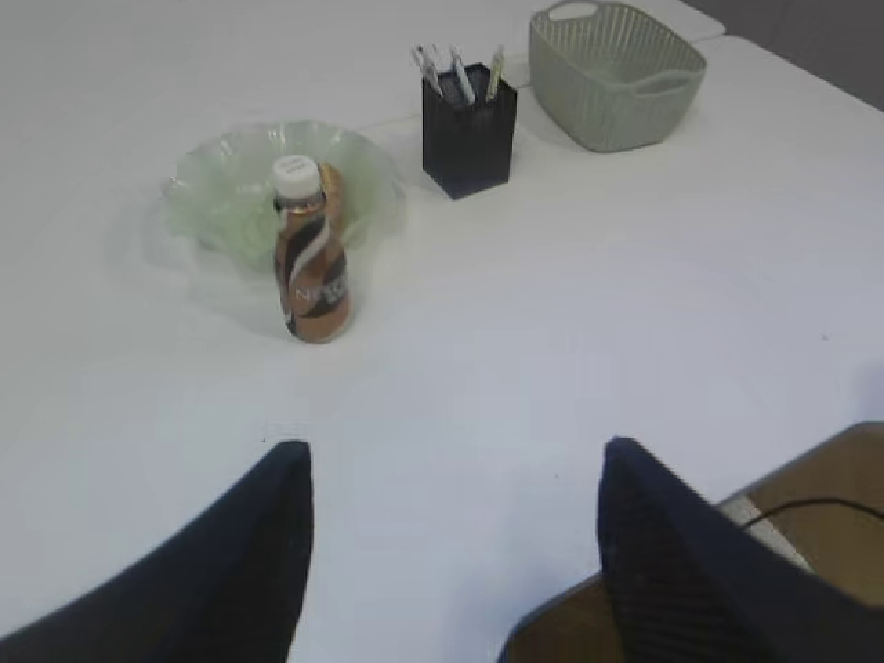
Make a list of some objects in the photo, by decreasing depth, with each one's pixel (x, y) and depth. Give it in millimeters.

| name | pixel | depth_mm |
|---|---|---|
| gray plastic basket | [616, 78] | 907 |
| pen | [467, 91] | 706 |
| pen | [428, 71] | 691 |
| green glass bowl | [220, 195] | 690 |
| black pen holder | [467, 149] | 689 |
| pen | [497, 61] | 685 |
| brown plastic bottle | [310, 257] | 514 |

